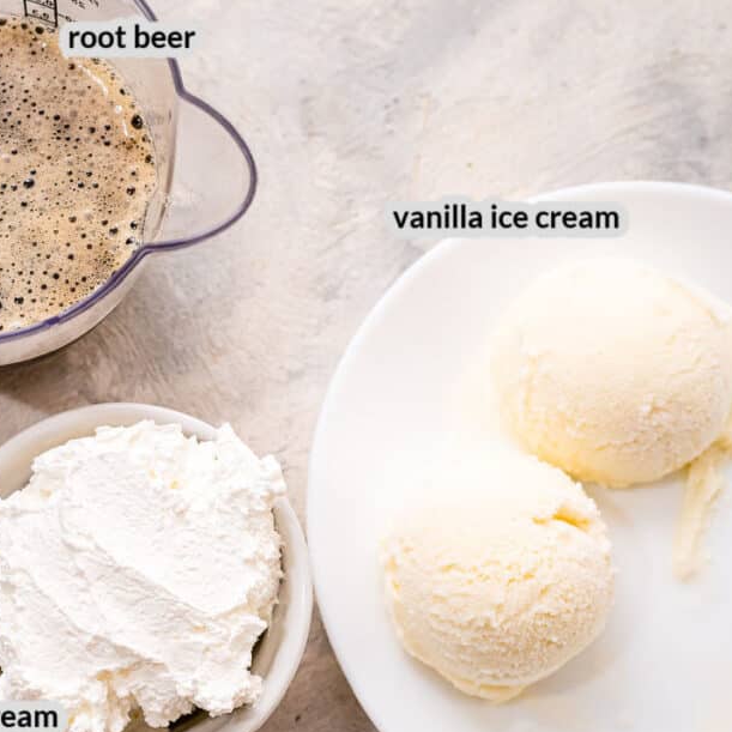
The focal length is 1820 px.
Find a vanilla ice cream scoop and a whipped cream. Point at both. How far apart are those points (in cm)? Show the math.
Vanilla ice cream scoop: at (500, 574), depth ≈ 50.8 cm
Whipped cream: at (131, 579), depth ≈ 50.2 cm
Difference in the image plane ≈ 10.3 cm
Depth difference = 50.8 - 50.2 = 0.6 cm
Straight-line distance = sqrt(difference in the image plane^2 + depth difference^2) = sqrt(10.3^2 + 0.6^2) = 10.3 cm
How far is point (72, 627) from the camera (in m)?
0.502
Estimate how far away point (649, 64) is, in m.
0.569
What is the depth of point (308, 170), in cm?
56.3
